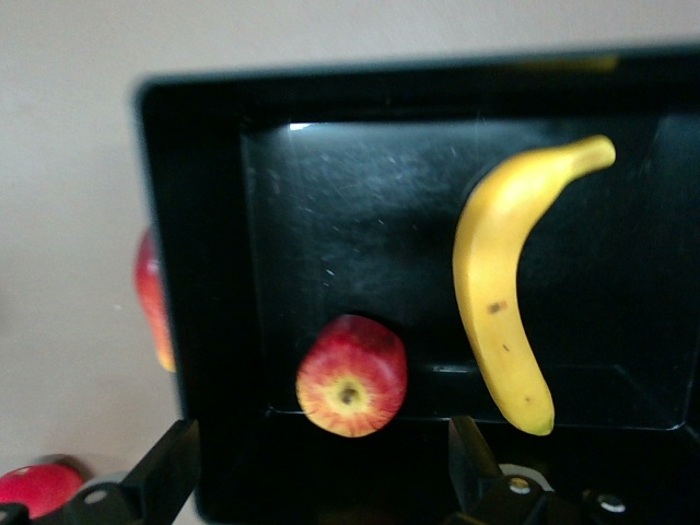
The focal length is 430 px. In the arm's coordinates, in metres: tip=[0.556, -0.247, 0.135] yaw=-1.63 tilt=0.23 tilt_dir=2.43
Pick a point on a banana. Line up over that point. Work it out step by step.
Banana: pixel (514, 196)
Going straight down, the gripper lands at: (357, 330)
Offset right in the image ≈ 0.088 m
Offset up in the image ≈ 0.076 m
Image right, in the arm's axes = (cos(yaw), sin(yaw)) = (cos(-1.63), sin(-1.63)) = (-0.059, -0.998)
Image up, in the arm's axes = (-sin(yaw), cos(yaw)) = (0.998, -0.059)
Move = offset right · image right + offset up · image up = 0.088 · (-0.059, -0.998) + 0.076 · (0.998, -0.059) = (0.071, -0.092) m
Target = tip + move = (0.556, -0.247) + (0.071, -0.092) = (0.627, -0.339) m
Length of the move = √(0.071² + (-0.092)²) = 0.116 m
Lined up before the move (within 0.02 m)? 0.116 ≥ 0.02, so no
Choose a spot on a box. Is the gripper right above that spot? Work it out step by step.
Box: pixel (310, 188)
Going straight down, the gripper lands at: (357, 330)
Offset right in the image ≈ -0.037 m
Offset up in the image ≈ 0.079 m
Image right, in the arm's axes = (cos(yaw), sin(yaw)) = (cos(-1.63), sin(-1.63)) = (-0.059, -0.998)
Image up, in the arm's axes = (-sin(yaw), cos(yaw)) = (0.998, -0.059)
Move = offset right · image right + offset up · image up = -0.037 · (-0.059, -0.998) + 0.079 · (0.998, -0.059) = (0.081, 0.032) m
Target = tip + move = (0.556, -0.247) + (0.081, 0.032) = (0.637, -0.215) m
Length of the move = √(0.081² + 0.032²) = 0.087 m
Lined up (within 0.02 m)? 0.087 ≥ 0.02, so no
